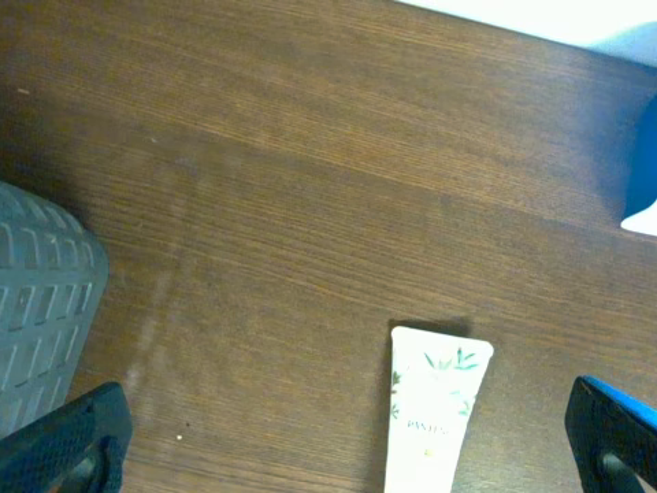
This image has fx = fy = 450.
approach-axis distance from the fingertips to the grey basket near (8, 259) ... 120 millimeters
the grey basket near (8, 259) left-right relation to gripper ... left
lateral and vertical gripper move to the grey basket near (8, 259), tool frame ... left 168 millimeters / down 28 millimeters
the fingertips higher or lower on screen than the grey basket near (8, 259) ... lower
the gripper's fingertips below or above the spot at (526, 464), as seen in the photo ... above
